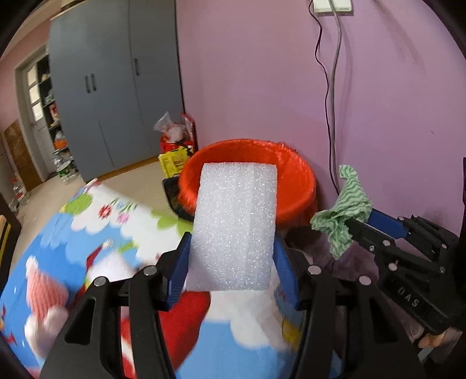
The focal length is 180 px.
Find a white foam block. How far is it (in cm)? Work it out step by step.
Location: (233, 229)
Endpoints: (193, 224), (274, 231)
Span in the image = sqrt((274 - 193)^2 + (231 - 224)^2) = 81 px
Real span ≈ 5.0 cm
Distance = focal length * real span / span in the image = 180 * 5.0 / 81 = 11.1 cm
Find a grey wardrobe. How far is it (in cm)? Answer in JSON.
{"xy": [128, 94], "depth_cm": 117.7}
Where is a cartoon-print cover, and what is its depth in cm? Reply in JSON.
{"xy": [101, 233], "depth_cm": 26.7}
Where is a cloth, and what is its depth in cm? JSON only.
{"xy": [353, 203], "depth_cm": 13.9}
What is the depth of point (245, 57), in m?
0.448
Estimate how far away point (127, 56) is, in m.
0.970
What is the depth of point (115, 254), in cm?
18.0
